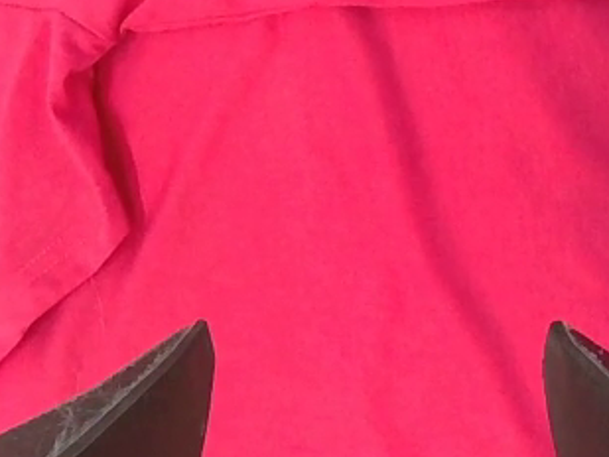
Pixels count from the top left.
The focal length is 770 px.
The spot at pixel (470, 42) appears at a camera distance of 27 centimetres.
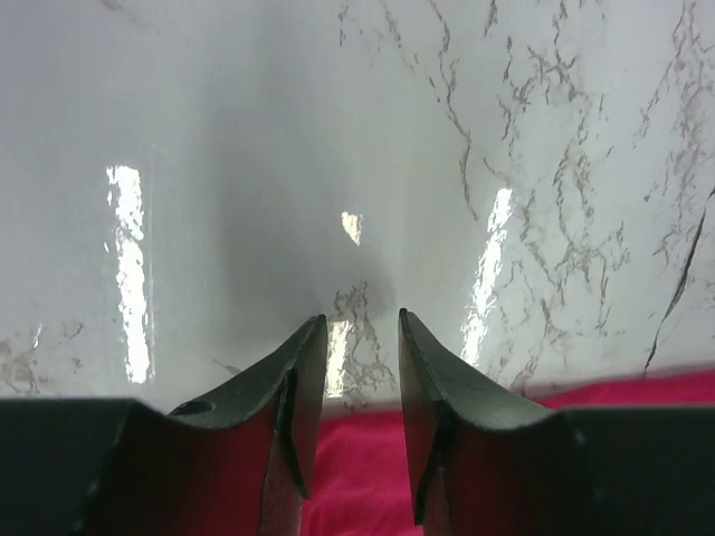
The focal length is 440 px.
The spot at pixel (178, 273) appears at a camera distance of 13 centimetres.
